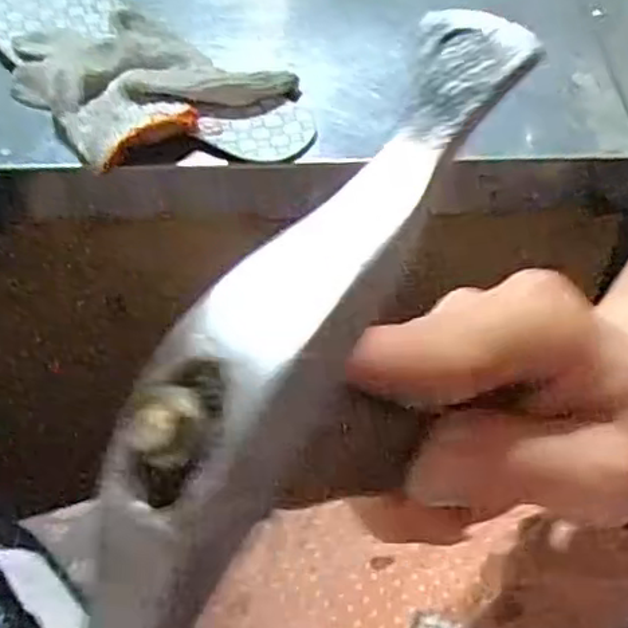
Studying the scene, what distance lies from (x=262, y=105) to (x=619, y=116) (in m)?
0.211

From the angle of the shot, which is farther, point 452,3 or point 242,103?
point 452,3

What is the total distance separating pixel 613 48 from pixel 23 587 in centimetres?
45.8

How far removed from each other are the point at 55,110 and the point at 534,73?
0.286 meters

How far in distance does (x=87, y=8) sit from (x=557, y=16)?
0.309 meters

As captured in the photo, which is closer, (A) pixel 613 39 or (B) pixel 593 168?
(B) pixel 593 168

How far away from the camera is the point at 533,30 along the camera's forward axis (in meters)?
0.523

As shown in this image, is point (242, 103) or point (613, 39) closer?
point (242, 103)

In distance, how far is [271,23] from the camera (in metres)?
0.540

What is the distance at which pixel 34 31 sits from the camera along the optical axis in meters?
0.514

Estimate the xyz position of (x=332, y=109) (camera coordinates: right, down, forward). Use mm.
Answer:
(11, -120, 477)

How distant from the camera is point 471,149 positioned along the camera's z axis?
455 mm

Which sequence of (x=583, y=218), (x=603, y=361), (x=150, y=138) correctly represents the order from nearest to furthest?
(x=603, y=361)
(x=150, y=138)
(x=583, y=218)

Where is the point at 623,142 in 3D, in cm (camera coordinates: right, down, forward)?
(17.5, -9.7, 45.7)

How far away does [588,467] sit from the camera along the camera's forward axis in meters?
0.196

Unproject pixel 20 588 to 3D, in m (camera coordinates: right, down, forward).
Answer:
(-0.105, 0.098, 0.300)

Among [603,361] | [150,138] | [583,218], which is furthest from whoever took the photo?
[583,218]

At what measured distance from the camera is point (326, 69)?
0.499 m

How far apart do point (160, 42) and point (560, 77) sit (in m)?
0.243

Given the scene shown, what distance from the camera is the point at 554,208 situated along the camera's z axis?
48.7 cm

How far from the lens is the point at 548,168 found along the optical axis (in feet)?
1.508

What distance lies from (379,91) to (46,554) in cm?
31.8

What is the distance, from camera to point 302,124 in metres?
0.465
